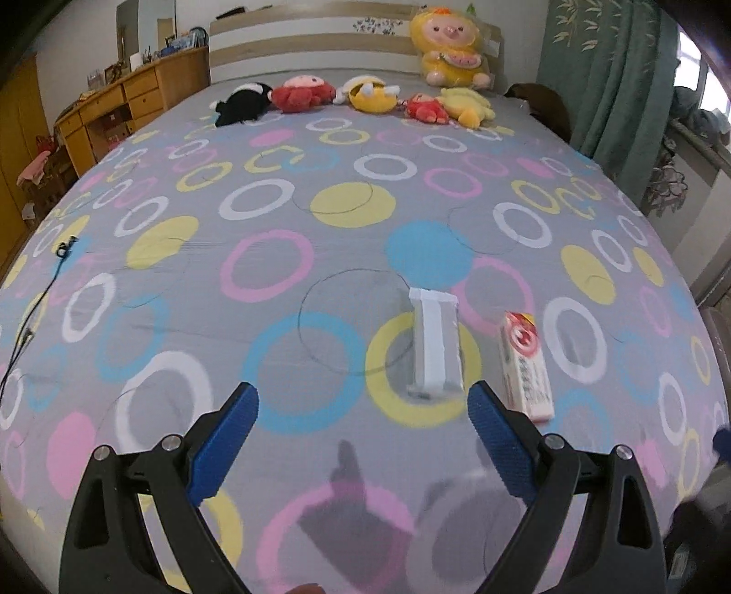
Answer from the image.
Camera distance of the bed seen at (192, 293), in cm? 25.1
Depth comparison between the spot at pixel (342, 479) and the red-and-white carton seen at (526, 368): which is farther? red-and-white carton seen at (526, 368)
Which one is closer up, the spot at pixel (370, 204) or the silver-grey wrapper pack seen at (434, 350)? silver-grey wrapper pack seen at (434, 350)
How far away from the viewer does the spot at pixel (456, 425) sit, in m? 0.193
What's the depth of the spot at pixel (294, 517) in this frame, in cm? 14.6
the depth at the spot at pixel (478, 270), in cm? 29.0
